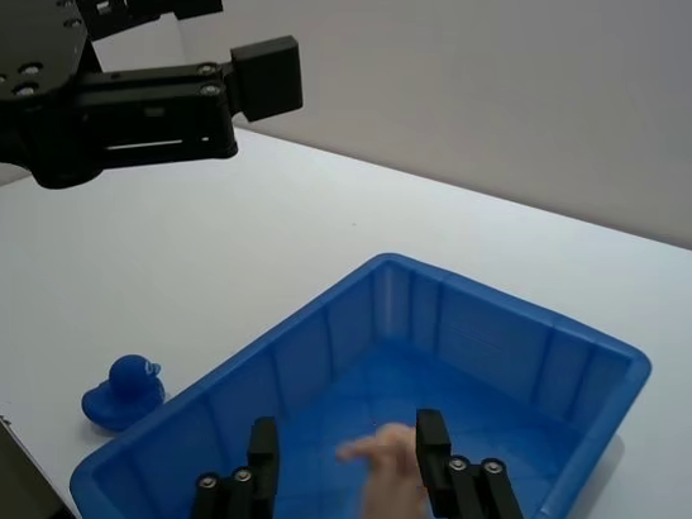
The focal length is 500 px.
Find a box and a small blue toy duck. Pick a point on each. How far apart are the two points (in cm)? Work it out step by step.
Box: at (310, 342), depth ≈ 31.6 cm
Small blue toy duck: at (123, 390), depth ≈ 32.6 cm
Difference in the image plane ≈ 12.8 cm
Depth difference = 32.6 − 31.6 = 1.0 cm
Total distance = √(difference in the image plane² + depth difference²) = √(12.8² + 1.0²) = 12.8 cm
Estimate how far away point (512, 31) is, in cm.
46.6
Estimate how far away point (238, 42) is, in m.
0.70
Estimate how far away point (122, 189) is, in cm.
62.6
